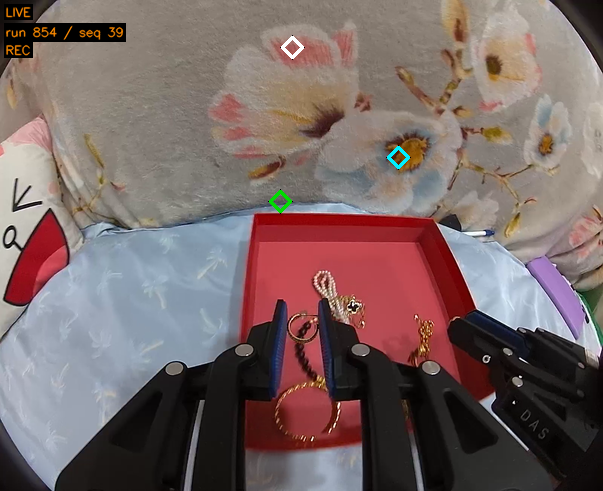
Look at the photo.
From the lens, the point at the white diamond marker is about 17.8 centimetres away.
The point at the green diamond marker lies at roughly 35.1 centimetres from the camera.
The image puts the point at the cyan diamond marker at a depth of 28.7 centimetres.
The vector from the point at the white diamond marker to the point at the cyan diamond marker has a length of 20.0 centimetres.
